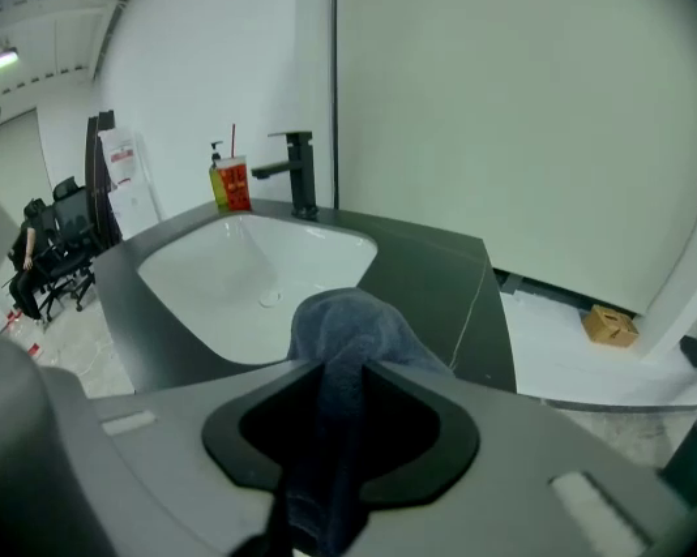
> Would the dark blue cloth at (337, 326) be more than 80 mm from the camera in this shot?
Yes
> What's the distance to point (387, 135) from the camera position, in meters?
0.509 m
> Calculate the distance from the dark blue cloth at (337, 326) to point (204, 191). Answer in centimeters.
107.6 cm
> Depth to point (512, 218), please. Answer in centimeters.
48.6 cm
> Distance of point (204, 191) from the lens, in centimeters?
78.5 cm
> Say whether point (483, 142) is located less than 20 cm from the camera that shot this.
No
